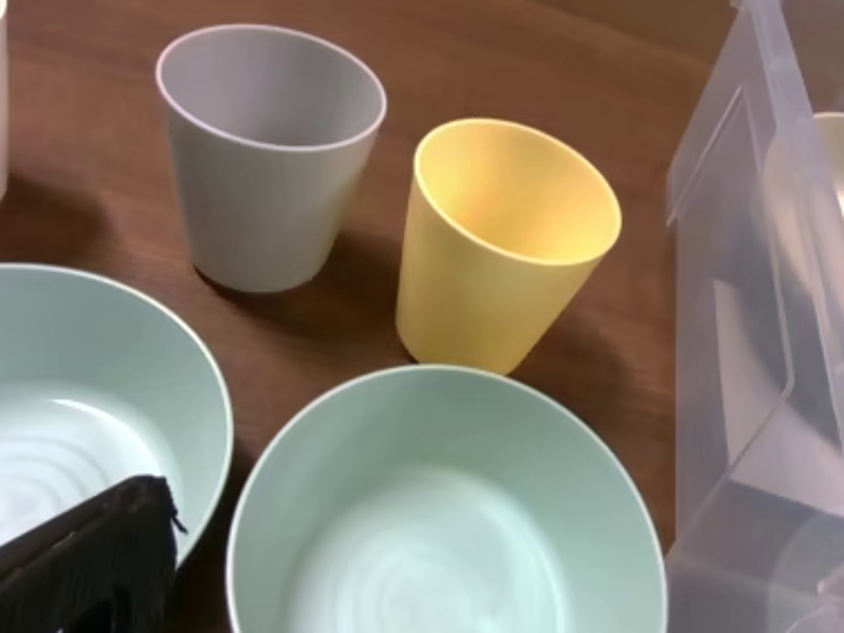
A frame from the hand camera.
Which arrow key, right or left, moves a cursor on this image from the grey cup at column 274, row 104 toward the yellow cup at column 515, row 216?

right

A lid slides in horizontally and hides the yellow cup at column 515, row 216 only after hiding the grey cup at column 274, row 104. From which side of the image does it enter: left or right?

left

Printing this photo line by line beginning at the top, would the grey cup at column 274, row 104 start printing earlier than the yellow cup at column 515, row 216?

yes

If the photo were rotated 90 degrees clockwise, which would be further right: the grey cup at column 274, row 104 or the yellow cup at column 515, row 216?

the grey cup

